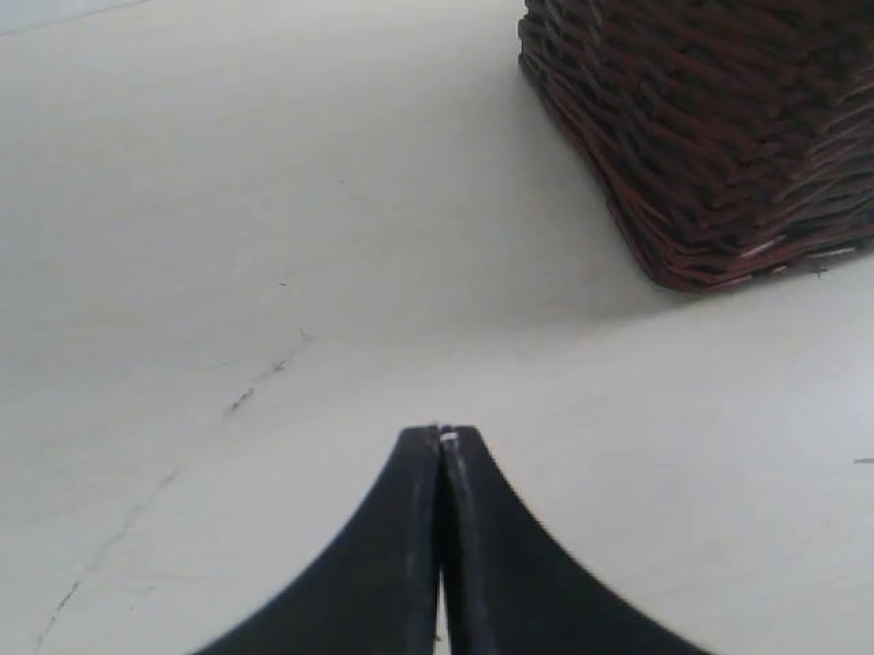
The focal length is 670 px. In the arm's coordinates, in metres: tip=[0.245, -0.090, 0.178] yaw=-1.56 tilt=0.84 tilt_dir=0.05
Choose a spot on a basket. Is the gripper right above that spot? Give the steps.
Basket: pixel (710, 123)
Where the gripper would land: (453, 580)
Error right in the image ≈ 0.115 m
Error up in the image ≈ 0.181 m
Image right, in the arm's axes = (cos(yaw), sin(yaw)) = (cos(-1.56), sin(-1.56)) = (0.011, -1.000)
Image up, in the arm's axes = (-sin(yaw), cos(yaw)) = (1.000, 0.011)
Move = error right · image right + error up · image up = 0.115 · (0.011, -1.000) + 0.181 · (1.000, 0.011) = (0.182, -0.113) m
Target = tip + move = (0.245, -0.090) + (0.182, -0.113) = (0.427, -0.203) m
Length of the move = √(0.182² + (-0.113)²) = 0.214 m
Lined up (within 0.02 m)? 0.214 ≥ 0.02, so no
